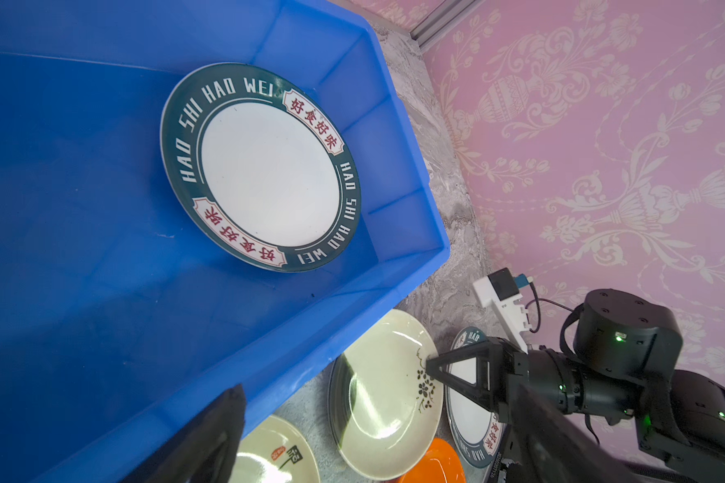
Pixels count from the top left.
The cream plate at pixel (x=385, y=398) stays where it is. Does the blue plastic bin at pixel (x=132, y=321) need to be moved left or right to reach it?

right

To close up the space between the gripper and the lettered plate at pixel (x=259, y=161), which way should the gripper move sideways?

left

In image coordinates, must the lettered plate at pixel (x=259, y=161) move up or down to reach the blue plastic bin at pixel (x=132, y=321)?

down

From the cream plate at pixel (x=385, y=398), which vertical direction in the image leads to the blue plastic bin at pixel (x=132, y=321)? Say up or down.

up

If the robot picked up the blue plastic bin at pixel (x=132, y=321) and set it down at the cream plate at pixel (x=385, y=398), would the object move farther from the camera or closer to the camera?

farther

